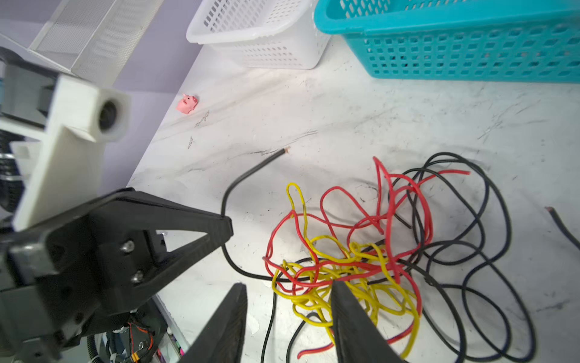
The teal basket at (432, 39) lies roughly 22 centimetres from the fingertips.
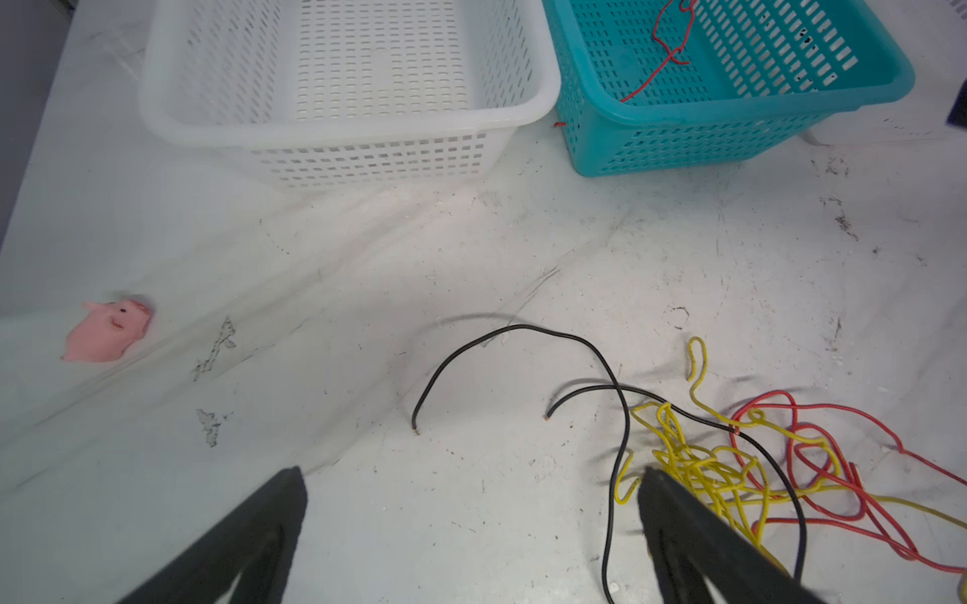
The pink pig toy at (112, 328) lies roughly 29 centimetres from the fingertips.
